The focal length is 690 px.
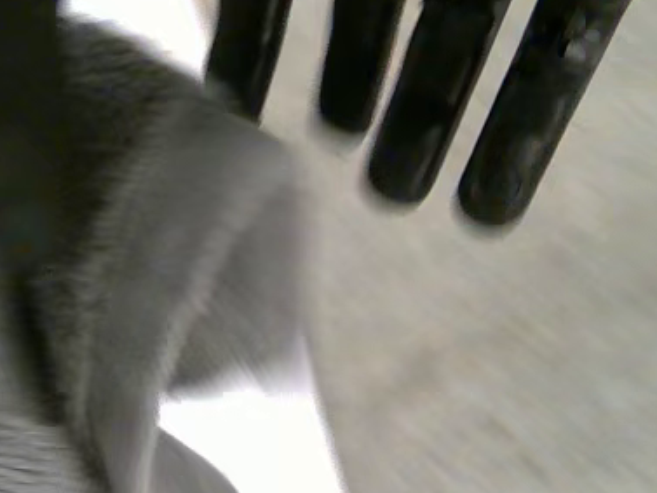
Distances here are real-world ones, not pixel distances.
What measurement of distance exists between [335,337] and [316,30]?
344 mm

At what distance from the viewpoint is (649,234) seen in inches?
23.94

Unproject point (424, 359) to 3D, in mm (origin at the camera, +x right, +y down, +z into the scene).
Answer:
(87, 105, 644)

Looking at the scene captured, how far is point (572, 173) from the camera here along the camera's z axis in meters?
0.641

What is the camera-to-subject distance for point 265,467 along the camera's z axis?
0.499 metres

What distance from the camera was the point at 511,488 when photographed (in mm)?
594

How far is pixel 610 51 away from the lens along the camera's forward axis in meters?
0.657

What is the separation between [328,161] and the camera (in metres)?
0.726

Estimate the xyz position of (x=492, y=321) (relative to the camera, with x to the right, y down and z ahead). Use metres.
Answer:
(0.146, 0.068, 0.632)

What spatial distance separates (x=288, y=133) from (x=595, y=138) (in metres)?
0.306

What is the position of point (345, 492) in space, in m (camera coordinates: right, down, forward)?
(0.015, 0.227, 0.637)

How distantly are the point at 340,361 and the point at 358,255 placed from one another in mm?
106

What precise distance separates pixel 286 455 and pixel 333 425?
0.119 metres

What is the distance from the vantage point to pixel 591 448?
1.911 ft

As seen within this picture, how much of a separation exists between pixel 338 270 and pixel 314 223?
0.185ft

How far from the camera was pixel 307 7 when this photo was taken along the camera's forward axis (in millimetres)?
780

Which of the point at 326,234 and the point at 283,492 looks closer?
the point at 283,492

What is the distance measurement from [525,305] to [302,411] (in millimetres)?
220

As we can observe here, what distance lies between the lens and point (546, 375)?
60.7cm

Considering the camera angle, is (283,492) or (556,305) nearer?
(283,492)
